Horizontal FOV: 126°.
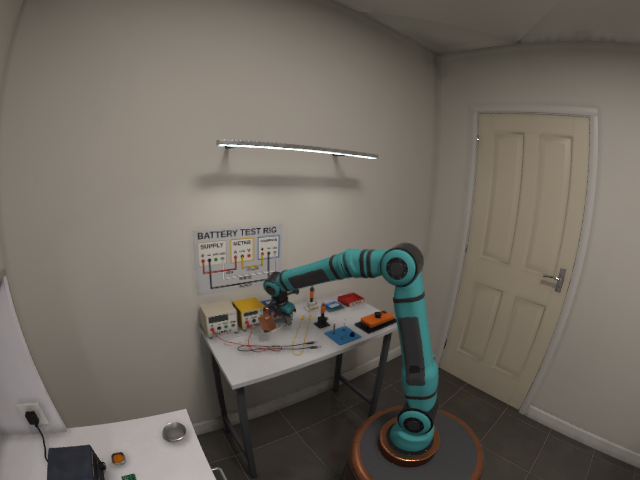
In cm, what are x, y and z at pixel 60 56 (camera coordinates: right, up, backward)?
(-101.1, 71.5, -64.9)

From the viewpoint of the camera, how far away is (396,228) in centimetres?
193.1

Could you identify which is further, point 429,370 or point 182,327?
point 182,327

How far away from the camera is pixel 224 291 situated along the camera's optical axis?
1312mm

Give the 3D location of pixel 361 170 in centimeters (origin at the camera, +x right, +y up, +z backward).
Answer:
(23.9, 40.1, -164.1)

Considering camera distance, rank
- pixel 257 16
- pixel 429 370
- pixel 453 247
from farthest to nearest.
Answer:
pixel 453 247 > pixel 257 16 > pixel 429 370

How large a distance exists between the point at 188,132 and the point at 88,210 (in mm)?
520

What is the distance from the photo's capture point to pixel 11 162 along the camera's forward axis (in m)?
0.64

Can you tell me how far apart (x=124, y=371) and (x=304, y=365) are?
88.2 centimetres

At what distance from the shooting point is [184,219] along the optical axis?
1.14m

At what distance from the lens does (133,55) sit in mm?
835

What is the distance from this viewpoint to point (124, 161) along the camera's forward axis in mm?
938

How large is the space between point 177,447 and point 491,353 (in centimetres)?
200.5

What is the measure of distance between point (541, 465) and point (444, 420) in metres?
0.91

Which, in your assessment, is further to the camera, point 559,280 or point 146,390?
point 559,280

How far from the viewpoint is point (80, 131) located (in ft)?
2.62

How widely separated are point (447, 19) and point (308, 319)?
6.247 ft

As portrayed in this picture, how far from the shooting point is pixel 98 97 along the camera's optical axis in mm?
806

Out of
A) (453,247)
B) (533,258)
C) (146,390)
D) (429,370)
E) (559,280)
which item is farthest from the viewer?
(453,247)

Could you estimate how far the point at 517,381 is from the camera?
1.55 metres

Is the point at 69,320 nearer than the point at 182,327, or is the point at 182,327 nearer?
the point at 69,320

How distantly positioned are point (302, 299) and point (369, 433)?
803 mm

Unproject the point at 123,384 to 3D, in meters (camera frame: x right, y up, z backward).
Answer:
(-0.959, -0.705, -1.077)
